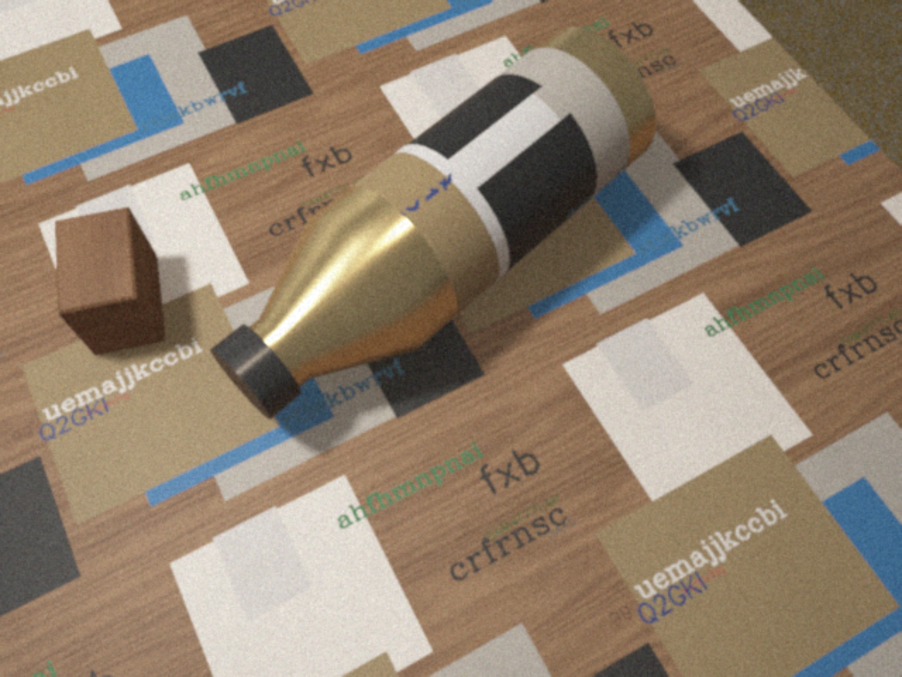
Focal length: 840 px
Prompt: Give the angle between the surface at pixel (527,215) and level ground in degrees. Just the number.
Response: 62

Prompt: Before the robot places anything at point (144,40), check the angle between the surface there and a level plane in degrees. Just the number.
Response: 0

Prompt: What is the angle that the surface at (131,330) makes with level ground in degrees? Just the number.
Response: 90

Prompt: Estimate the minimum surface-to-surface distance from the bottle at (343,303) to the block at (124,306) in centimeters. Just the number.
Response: 3.3

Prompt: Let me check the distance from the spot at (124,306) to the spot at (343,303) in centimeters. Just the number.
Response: 8.0

